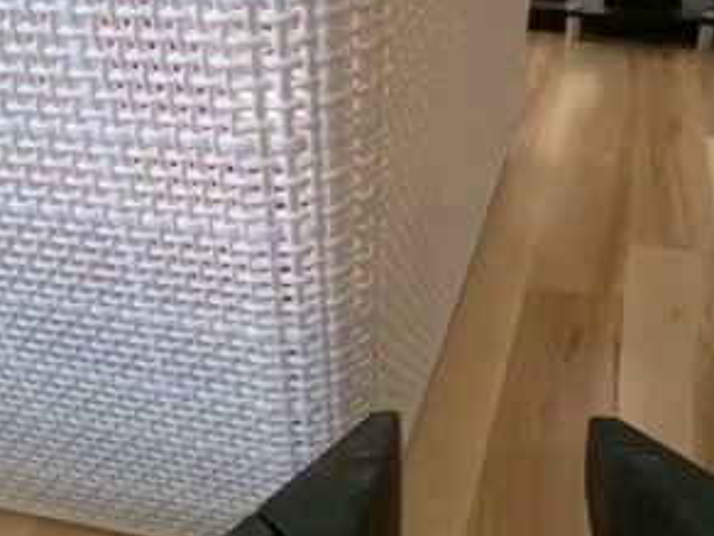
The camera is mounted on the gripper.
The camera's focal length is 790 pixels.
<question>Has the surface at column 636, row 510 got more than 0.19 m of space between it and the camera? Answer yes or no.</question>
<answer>no</answer>
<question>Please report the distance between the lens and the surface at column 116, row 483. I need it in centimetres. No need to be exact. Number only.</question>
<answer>22</answer>
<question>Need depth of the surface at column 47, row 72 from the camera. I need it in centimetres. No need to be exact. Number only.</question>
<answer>15</answer>
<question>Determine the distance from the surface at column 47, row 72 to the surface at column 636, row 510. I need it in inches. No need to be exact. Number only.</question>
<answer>5</answer>
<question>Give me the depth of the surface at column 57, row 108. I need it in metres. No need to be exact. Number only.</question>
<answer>0.16</answer>
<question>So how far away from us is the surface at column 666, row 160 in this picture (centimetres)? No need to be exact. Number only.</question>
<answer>46</answer>
